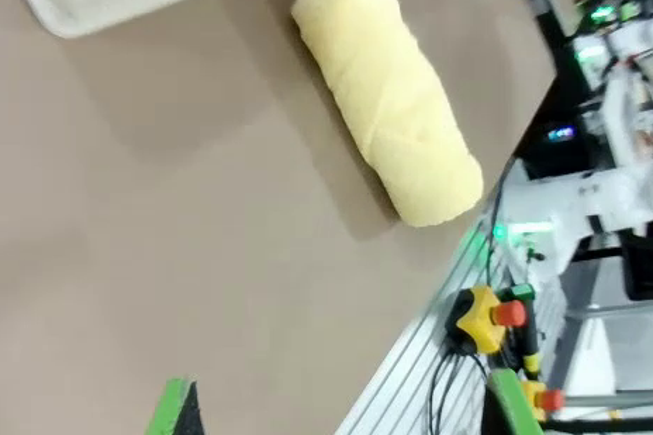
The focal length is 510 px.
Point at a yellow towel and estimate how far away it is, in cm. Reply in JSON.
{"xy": [386, 89], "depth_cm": 37.4}
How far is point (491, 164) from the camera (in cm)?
60.7
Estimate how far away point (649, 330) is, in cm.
246.0
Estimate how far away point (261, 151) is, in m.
0.348
